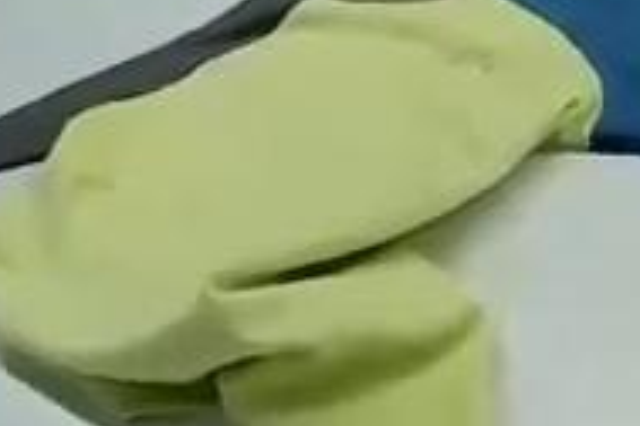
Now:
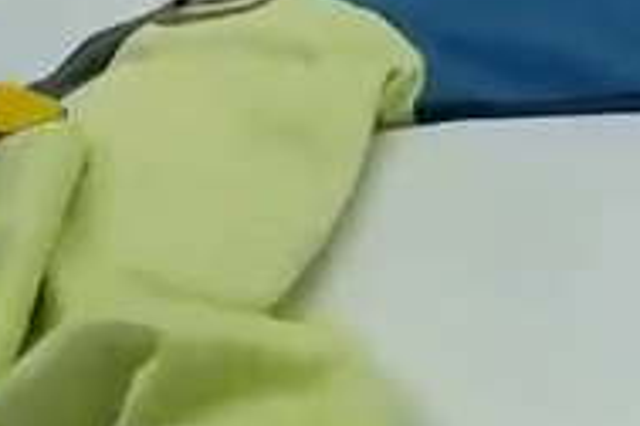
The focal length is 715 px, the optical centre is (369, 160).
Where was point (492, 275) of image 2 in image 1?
out of view
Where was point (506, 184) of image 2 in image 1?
out of view
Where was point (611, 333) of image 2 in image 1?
out of view
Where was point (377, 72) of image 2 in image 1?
[558, 91]
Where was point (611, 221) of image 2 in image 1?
out of view
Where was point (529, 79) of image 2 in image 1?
out of view
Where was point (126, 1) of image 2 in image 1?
out of view
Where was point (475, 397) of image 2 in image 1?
out of view
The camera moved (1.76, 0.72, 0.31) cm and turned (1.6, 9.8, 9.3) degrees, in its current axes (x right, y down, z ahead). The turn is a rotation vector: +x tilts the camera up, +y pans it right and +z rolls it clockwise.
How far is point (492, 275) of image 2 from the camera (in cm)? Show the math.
In image 1: out of view, so can't triangulate
Estimated depth ≈ 20.0 cm
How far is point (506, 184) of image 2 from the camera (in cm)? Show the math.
In image 1: out of view, so can't triangulate
Estimated depth ≈ 22.8 cm
